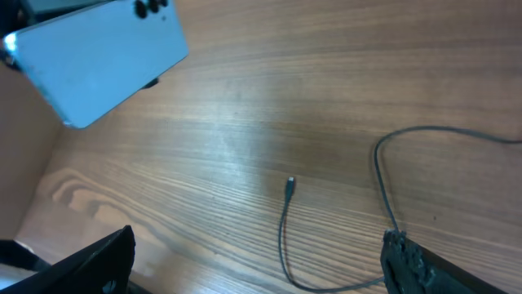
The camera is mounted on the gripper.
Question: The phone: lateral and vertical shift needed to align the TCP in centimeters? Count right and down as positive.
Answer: [-12.4, -5.3]

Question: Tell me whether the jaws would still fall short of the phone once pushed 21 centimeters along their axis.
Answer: No.

